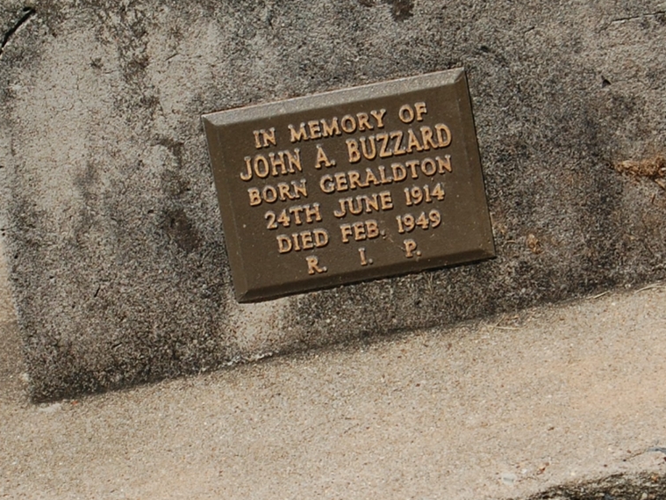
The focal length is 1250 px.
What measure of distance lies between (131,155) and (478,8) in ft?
2.64

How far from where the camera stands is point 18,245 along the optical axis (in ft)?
9.04

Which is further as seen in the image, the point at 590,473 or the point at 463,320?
the point at 463,320

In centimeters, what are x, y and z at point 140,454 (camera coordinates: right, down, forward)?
(-40, 42, 260)

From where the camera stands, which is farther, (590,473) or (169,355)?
(169,355)

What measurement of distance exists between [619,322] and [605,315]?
4cm

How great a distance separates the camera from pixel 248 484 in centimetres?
245

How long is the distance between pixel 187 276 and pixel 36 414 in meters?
0.46

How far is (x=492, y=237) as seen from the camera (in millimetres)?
2728

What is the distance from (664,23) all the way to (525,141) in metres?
0.38

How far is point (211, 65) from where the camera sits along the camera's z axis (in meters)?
2.62

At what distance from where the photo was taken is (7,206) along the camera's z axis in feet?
8.96

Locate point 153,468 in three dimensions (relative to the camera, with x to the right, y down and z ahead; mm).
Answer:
(-362, 442, 2552)

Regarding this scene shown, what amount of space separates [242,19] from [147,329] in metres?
0.72

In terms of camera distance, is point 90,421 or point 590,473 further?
point 90,421

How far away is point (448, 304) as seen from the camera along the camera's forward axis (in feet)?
9.08

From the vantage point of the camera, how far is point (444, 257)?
8.98ft

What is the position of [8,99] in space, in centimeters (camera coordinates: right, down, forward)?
(-69, -32, 266)

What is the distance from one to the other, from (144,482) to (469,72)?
1.08 m

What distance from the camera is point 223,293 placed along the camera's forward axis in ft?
9.11

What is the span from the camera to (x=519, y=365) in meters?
2.61
